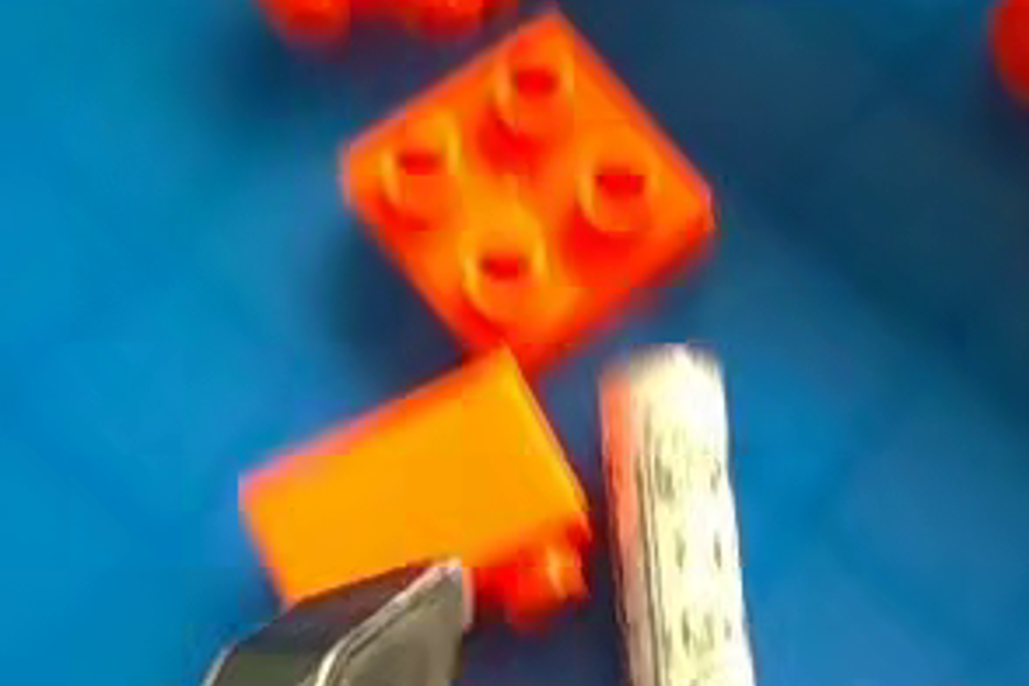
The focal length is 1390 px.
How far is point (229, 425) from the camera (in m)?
0.161
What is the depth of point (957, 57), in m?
0.171
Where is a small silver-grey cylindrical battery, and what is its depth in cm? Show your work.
Location: (677, 544)
Edges: (618, 591), (740, 578)
Size in pixels = sqrt((740 - 618)^2 + (591 - 578)^2) = 123 px
Real size ≈ 1.3 cm
Distance = focal length * real size / size in pixels = 1390 * 1.3 / 123 = 14.7 cm
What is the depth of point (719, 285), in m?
0.165
